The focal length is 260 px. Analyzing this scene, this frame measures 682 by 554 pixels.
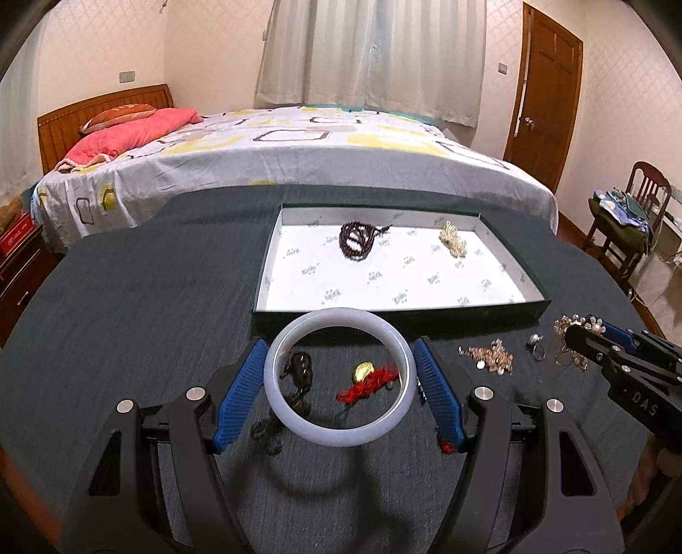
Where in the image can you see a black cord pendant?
(299,370)

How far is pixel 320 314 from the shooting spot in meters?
0.129

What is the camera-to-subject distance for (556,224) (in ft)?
1.978

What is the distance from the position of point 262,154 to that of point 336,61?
4.762ft

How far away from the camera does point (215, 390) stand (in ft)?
0.238

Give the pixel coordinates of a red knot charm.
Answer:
(369, 384)

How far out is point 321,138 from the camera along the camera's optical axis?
64.3cm

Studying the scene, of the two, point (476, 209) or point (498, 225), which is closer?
point (498, 225)

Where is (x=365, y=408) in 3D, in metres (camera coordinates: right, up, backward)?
(0.019, -0.103, -0.184)

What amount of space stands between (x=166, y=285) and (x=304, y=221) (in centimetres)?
21.7

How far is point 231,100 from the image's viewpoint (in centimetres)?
158.8

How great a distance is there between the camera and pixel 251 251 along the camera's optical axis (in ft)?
1.093

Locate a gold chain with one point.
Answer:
(488, 359)

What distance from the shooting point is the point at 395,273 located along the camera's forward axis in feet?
1.022

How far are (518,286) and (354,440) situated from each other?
0.326 meters

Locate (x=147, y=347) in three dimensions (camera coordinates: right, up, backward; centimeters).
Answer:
(-19.2, -7.2, -20.1)

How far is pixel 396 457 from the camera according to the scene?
6.00 inches

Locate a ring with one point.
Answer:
[536,344]

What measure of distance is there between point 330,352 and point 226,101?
2168 millimetres

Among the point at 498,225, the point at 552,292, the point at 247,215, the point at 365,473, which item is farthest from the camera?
the point at 498,225

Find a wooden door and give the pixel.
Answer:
(541, 88)

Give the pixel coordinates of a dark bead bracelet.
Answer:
(358,241)

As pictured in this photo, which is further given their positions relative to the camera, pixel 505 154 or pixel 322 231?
pixel 505 154
